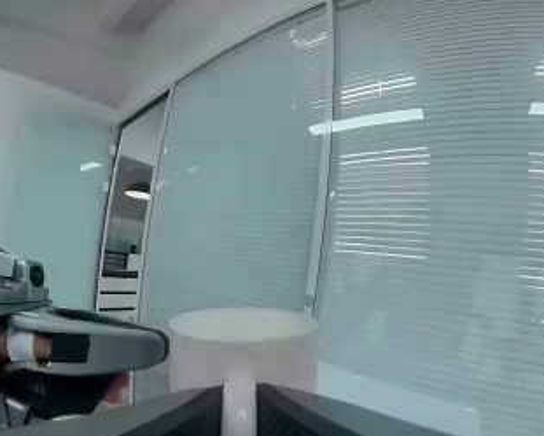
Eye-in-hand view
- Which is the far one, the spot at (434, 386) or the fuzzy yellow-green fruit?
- Can't see any fuzzy yellow-green fruit.
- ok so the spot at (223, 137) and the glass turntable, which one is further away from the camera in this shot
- Not found.
- Is the separation between the spot at (245, 210) and the camera under 1900 mm?
- Yep.
- Does the spot at (378, 76) appear closer to the camera than the spot at (186, 203) in this picture?
- Yep.
